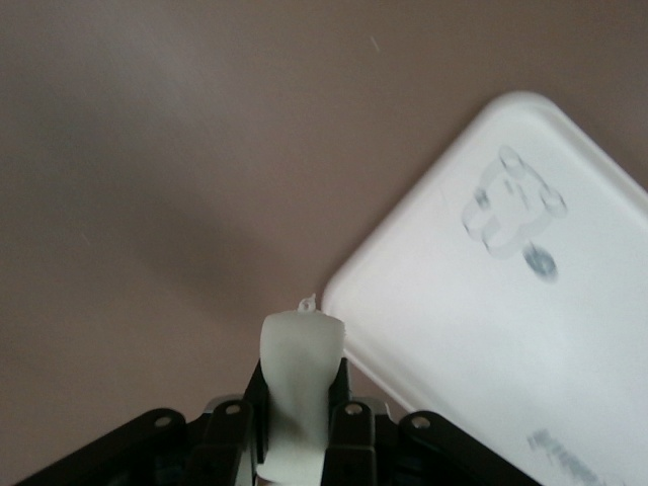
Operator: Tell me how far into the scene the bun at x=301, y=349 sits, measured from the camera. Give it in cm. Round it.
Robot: 14
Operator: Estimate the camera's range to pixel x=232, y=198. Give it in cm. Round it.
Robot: 27
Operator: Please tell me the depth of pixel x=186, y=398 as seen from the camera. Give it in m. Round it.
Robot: 0.28
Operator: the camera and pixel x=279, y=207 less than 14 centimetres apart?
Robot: no
